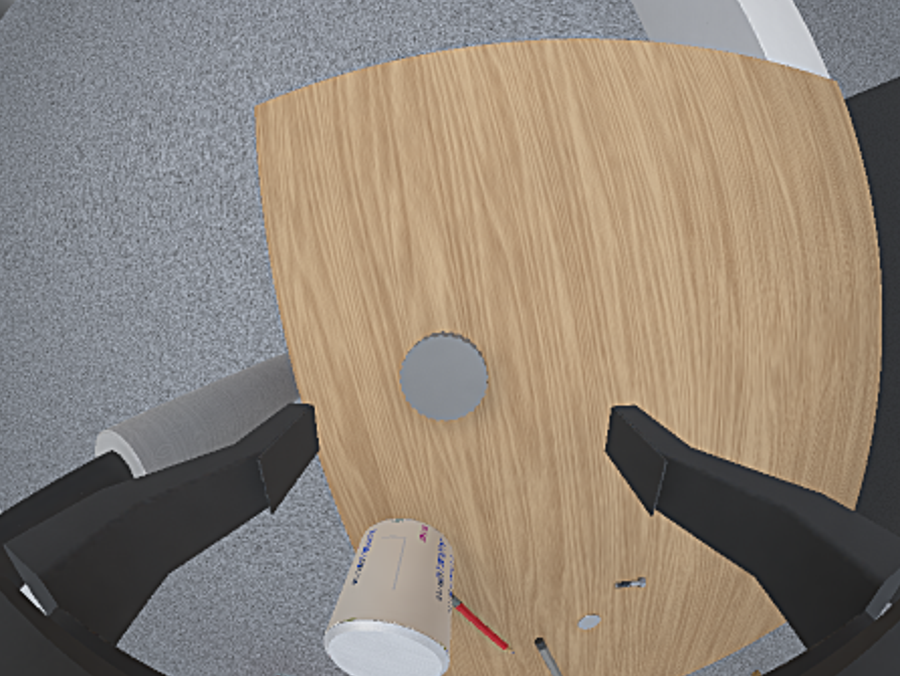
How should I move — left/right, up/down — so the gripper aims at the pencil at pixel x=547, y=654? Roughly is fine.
8 centimetres right, then 31 centimetres down

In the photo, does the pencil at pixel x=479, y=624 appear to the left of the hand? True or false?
False

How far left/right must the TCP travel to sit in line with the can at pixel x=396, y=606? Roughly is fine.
4 centimetres left

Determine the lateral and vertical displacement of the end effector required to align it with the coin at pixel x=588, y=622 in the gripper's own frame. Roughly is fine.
12 centimetres right, then 27 centimetres down

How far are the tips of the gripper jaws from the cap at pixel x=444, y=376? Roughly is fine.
12 centimetres

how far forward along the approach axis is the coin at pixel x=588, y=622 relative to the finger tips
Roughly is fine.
12 centimetres

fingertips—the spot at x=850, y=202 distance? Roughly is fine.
44 centimetres

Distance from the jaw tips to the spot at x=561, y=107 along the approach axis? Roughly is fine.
14 centimetres

